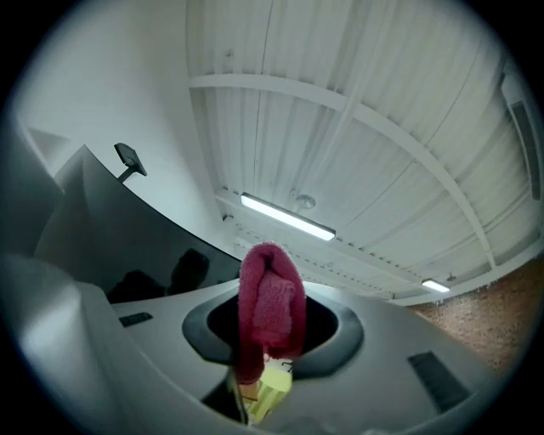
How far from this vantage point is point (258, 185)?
178.6cm

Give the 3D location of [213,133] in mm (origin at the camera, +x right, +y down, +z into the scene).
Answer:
(-735, -1038, 1356)

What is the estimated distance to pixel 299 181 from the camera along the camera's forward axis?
144.1 cm

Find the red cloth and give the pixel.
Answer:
(272, 296)

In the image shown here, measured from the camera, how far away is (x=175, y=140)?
100.9 centimetres

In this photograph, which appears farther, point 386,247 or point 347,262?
point 347,262

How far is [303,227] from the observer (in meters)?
1.415

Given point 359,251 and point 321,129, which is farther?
point 359,251

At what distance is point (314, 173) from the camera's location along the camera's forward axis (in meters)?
1.284

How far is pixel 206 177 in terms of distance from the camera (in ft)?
5.729

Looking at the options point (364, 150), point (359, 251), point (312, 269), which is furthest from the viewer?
point (312, 269)

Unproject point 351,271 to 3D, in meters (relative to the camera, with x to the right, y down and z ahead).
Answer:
(1.920, 1.331, 2.722)

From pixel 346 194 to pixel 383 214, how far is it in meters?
0.543

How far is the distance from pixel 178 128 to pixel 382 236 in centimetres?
280.2

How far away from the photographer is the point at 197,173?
5.041ft

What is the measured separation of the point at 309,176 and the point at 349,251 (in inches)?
59.20

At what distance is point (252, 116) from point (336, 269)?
354.8 cm

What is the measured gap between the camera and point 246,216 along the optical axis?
2668 millimetres
